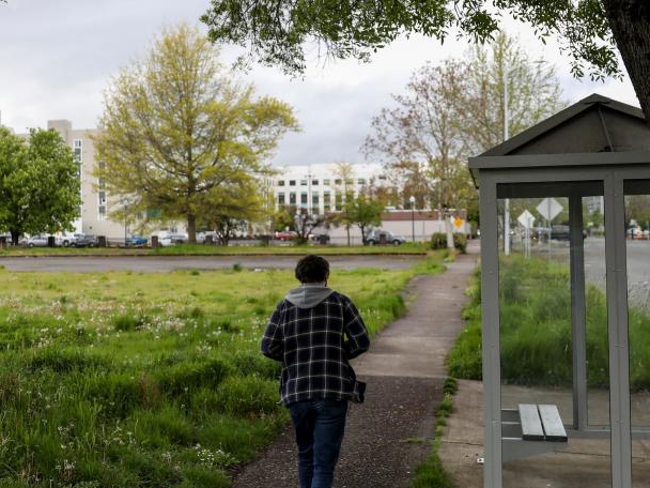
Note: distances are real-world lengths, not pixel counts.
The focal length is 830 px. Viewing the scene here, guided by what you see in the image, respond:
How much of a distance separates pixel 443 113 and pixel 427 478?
38.0 metres

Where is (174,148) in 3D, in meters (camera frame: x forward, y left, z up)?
(46.71, 8.62, 5.49)

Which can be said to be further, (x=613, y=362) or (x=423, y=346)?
(x=423, y=346)

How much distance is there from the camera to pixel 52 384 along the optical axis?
8.28 meters

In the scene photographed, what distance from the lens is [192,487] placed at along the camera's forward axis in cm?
601

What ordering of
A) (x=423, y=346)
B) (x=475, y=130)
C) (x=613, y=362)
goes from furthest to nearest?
(x=475, y=130), (x=423, y=346), (x=613, y=362)

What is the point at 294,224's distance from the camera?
76321 millimetres

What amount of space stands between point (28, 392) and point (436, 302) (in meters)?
13.8

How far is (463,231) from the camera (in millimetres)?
55185

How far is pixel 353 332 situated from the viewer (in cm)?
524

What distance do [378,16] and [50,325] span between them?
24.6 ft

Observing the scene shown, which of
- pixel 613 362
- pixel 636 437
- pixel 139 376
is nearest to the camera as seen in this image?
pixel 613 362

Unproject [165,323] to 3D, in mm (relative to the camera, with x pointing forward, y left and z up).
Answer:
(13779, 2668, -1313)

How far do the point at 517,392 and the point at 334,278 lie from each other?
20.6 metres

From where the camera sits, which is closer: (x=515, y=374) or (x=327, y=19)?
(x=515, y=374)

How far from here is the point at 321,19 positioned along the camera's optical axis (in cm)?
931

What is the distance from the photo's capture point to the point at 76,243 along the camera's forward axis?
77.0 meters

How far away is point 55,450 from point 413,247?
47.7m

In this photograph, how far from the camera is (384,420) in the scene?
8.66m

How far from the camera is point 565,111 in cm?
525

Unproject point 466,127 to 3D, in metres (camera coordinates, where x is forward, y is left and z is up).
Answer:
(41.36, -6.94, 5.78)

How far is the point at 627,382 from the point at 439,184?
135ft

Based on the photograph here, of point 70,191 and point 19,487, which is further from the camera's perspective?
point 70,191
